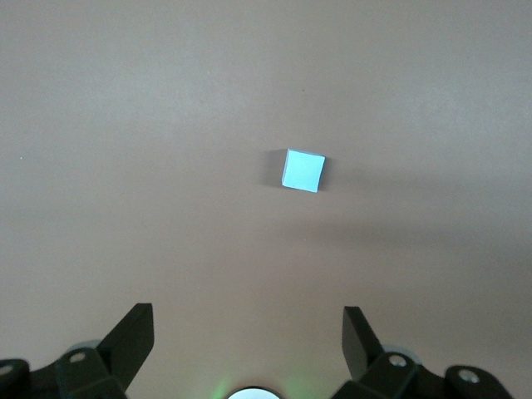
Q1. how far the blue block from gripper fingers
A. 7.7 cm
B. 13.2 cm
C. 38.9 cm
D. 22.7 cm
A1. C

